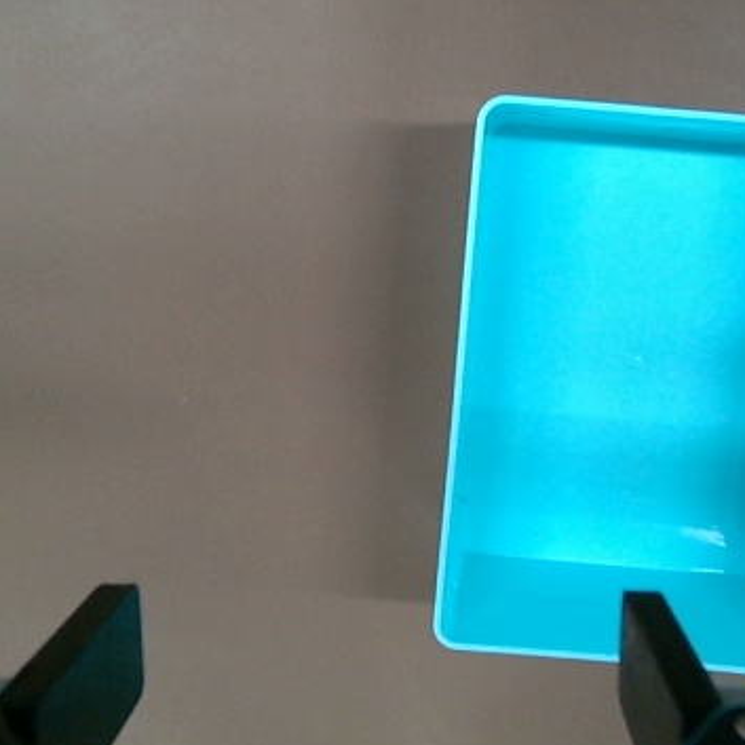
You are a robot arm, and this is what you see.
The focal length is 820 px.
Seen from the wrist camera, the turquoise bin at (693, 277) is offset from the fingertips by 17.9 cm to the right.
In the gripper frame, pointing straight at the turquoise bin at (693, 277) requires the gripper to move up.
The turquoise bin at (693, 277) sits 53.4 cm from the camera.
